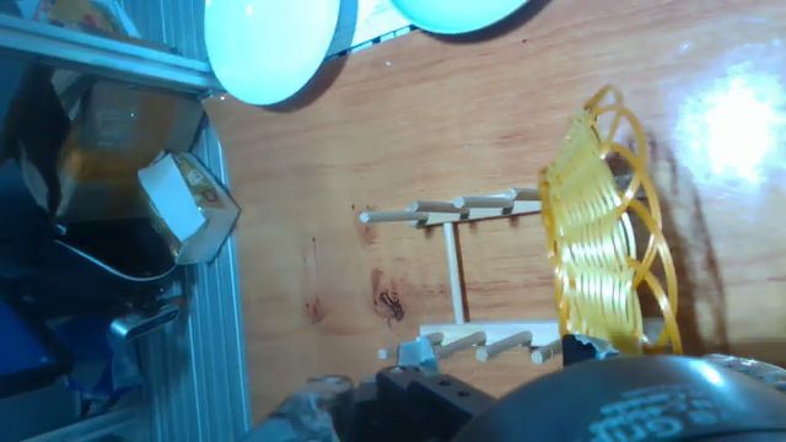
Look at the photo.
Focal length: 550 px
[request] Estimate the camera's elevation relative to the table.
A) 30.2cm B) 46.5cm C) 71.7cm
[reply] B)
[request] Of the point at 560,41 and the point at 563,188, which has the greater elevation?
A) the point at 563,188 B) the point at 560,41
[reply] A)
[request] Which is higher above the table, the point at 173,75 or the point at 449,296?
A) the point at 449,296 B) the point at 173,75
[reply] B)
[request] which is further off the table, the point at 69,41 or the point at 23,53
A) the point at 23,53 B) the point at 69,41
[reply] A)
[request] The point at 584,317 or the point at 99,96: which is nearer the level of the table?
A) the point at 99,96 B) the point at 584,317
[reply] A)
